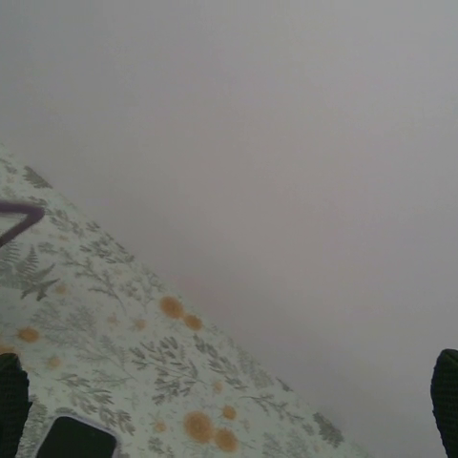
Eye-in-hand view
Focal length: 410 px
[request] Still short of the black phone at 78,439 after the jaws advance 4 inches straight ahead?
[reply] yes
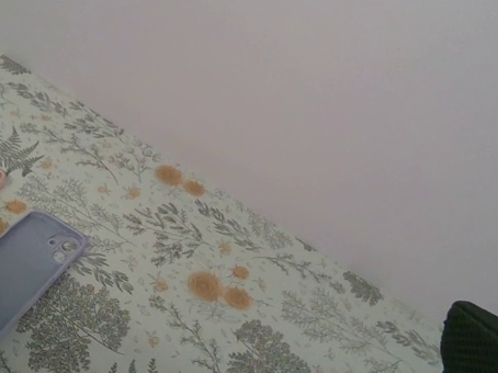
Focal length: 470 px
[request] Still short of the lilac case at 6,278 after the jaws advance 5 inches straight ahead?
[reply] yes
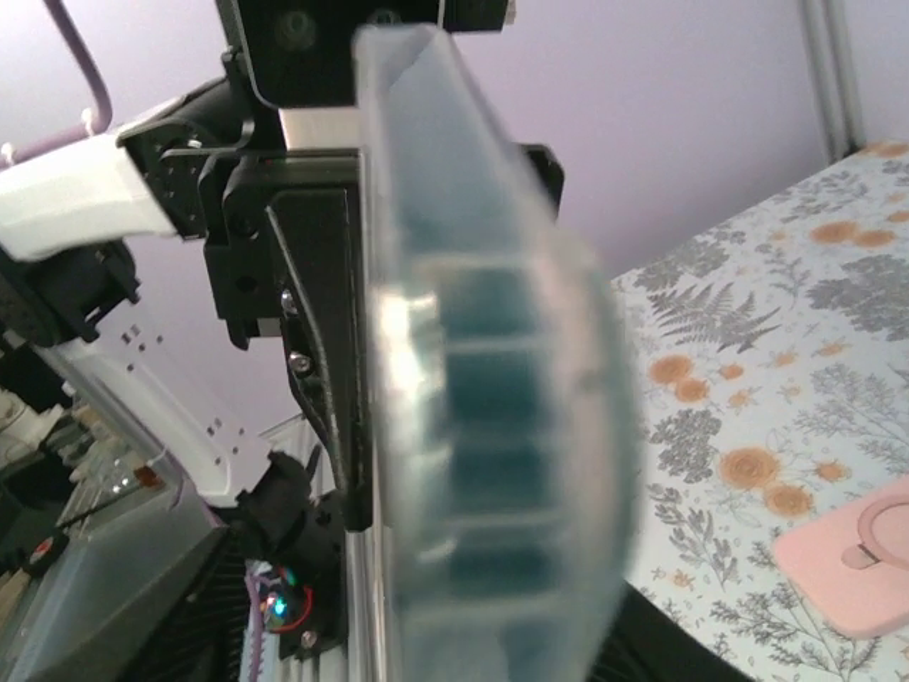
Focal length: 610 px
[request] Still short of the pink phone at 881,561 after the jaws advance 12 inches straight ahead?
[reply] no
